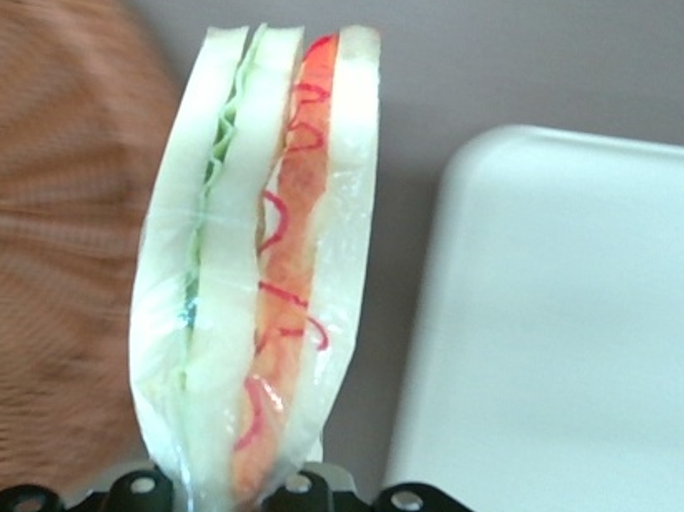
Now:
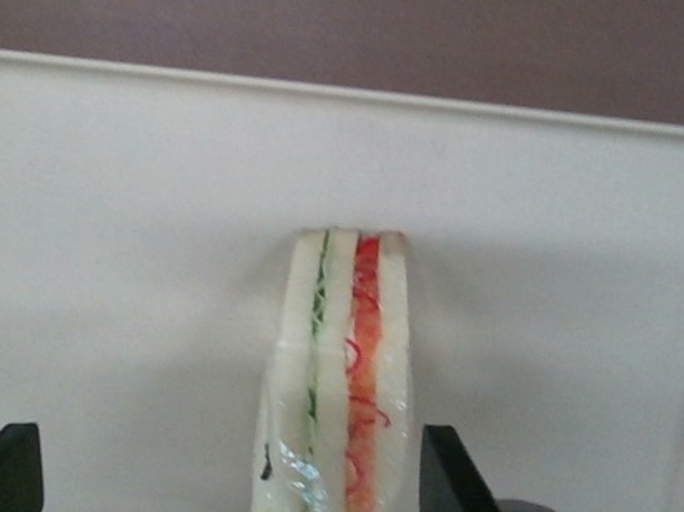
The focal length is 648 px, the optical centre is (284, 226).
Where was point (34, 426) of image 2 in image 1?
on the gripper
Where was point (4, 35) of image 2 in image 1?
[539, 117]
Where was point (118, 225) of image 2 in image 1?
[624, 298]
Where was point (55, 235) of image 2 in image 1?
[560, 305]
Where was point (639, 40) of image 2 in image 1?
out of view
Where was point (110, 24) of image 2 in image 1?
[649, 110]
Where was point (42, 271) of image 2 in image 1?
[541, 337]
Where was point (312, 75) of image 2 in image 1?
out of view
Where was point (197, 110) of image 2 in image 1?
out of view
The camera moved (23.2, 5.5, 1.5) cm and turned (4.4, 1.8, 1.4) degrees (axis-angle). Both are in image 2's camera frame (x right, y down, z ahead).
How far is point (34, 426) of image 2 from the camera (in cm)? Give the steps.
Match in image 1: it moves with the camera, so can't triangulate
Depth by eye ≈ 15.0 cm
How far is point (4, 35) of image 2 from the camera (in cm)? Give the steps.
Match in image 1: (539, 117)
Lens distortion: small
Without the rotation = (539, 117) rotated by (-4.4, -1.8, -1.4) degrees = (511, 163)
Parallax in x = 511 - 4 = 507 px
Pixels from centre = 511 - 284 = 227 px
Depth = (focal length · move right - pixels from centre · move ahead) / parallax = (648 · 23.2 - 227 · 1.5) / 507 = (15033.6 - 340.5) / 507 = 14693.1 / 507 = 29.0 cm
